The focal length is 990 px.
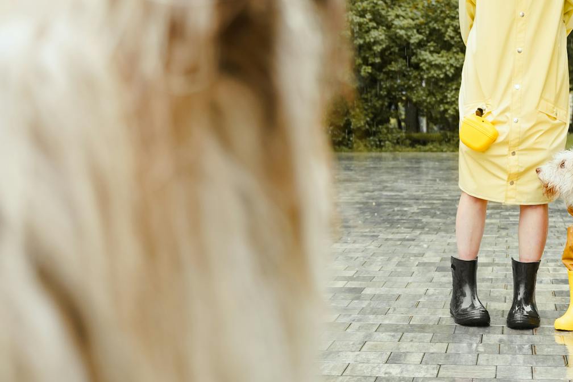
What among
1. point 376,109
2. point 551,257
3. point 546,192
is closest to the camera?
point 546,192

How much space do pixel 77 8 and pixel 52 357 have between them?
30 cm

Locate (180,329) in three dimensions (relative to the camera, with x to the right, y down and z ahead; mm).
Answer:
(-92, 121, 870)

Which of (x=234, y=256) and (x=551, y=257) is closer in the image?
(x=234, y=256)

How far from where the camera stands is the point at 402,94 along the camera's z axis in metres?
26.3

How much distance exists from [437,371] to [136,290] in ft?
12.4

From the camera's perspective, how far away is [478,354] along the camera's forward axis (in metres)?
4.76

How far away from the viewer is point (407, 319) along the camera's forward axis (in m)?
5.57

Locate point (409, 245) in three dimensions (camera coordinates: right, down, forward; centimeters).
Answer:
(105, 47, 839)

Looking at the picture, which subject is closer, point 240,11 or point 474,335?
point 240,11

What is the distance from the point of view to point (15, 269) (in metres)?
0.82

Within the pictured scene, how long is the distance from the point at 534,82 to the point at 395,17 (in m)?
21.1

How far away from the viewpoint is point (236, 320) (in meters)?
0.91

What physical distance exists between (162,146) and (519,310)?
4.68 m

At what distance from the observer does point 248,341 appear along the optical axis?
92 centimetres

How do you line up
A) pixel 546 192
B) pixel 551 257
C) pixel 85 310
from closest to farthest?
pixel 85 310 → pixel 546 192 → pixel 551 257

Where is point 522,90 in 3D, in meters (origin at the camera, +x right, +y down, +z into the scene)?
(1.25, -0.54, 5.20)

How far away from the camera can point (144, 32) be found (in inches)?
33.5

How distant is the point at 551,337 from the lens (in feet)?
16.6

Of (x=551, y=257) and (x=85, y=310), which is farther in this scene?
(x=551, y=257)

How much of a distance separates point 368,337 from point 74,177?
14.6 ft

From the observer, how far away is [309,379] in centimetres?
110

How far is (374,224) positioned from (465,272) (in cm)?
456
